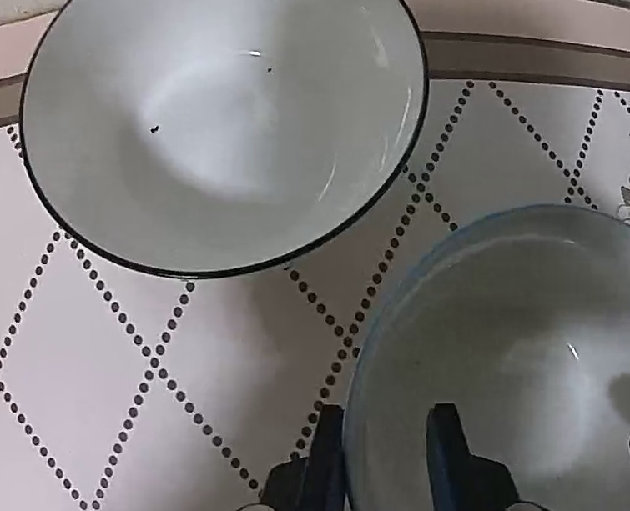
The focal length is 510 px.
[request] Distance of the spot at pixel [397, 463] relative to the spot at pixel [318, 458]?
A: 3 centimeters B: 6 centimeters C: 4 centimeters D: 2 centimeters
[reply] C
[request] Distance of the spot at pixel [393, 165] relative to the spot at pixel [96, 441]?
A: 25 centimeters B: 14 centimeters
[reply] B
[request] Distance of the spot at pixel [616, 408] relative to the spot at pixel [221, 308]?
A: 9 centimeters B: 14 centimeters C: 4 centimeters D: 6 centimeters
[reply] B
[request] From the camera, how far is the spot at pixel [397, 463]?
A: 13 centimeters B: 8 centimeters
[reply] A
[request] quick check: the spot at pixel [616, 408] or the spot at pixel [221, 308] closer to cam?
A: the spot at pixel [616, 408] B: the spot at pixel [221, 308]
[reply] A
